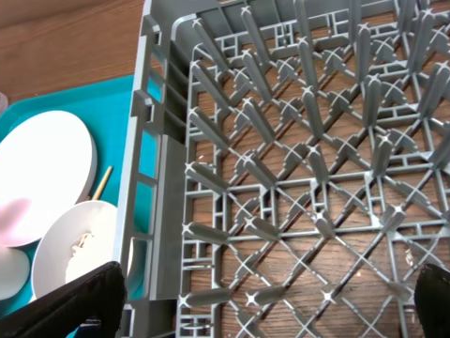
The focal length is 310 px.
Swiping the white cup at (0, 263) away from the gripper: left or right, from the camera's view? left
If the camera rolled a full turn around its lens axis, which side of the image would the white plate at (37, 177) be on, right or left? left
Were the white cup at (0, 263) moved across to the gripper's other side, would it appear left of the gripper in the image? no
